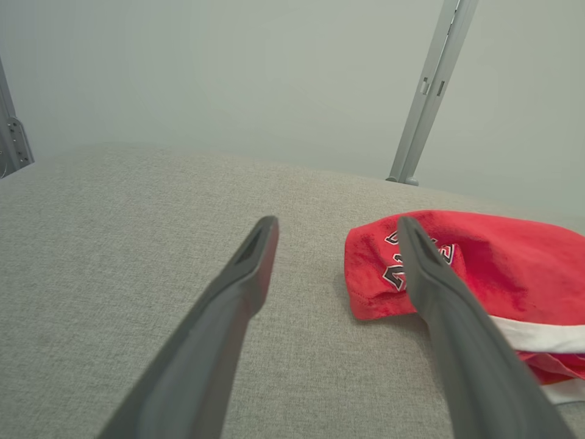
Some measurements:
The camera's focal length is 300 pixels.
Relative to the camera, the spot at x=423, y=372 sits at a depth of 0.202 m.
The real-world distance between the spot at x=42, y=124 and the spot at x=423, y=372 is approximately 0.993 m.
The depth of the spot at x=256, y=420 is 0.177 m.
